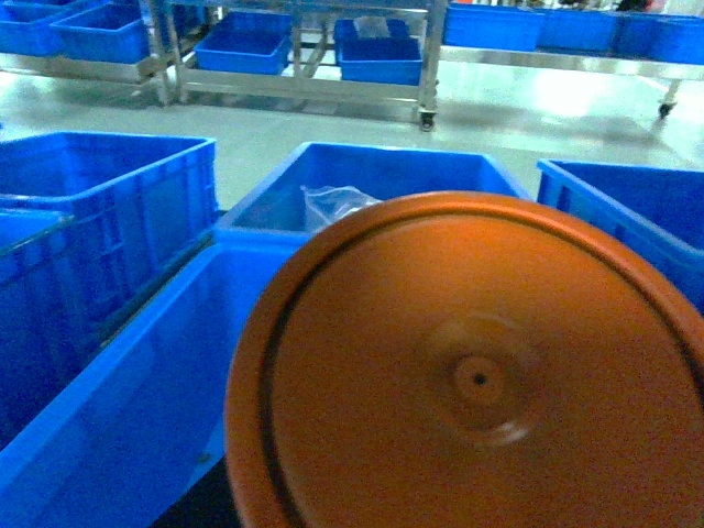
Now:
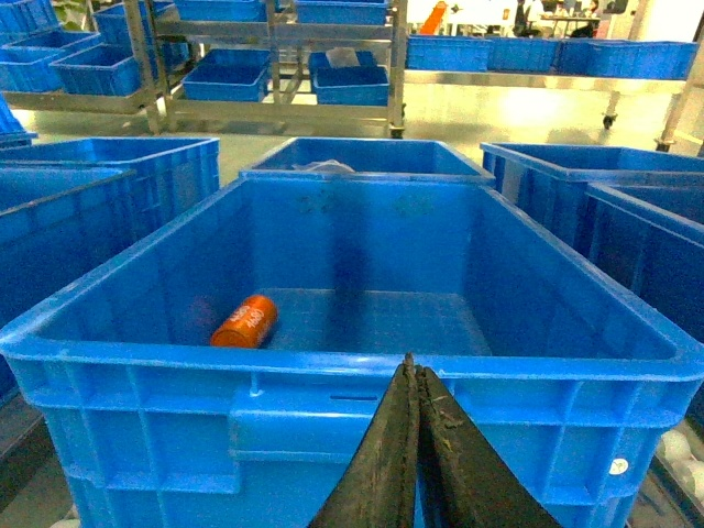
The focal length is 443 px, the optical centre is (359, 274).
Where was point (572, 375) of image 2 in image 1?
out of view
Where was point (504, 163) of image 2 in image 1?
[571, 196]
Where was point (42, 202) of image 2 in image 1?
out of view
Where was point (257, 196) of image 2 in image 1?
[237, 270]
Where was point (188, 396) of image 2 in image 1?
out of view
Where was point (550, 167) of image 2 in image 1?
[657, 237]
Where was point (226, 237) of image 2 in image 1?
[174, 363]
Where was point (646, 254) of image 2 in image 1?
out of view
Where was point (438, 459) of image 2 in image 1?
on the gripper
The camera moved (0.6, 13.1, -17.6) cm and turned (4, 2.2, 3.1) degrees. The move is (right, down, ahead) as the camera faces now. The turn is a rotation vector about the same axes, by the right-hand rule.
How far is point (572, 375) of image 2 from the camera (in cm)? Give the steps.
Match in image 1: out of view, so can't triangulate
Depth ~ 17.9 cm
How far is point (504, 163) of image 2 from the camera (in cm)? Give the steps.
Match in image 1: (571, 196)
Lens distortion: small
Without the rotation = (571, 196) rotated by (-4, -2.2, -3.1) degrees = (545, 218)
Shift in y = 218 - 163 = 55 px
Pixels from centre = 218 - 274 = -56 px
Depth = (focal length * move down - pixels from centre * move ahead) / shift = (443 * 13.1 - (-56) * (-17.6)) / 55 = (5803.3 - 985.6) / 55 = 4817.7 / 55 = 87.6 cm
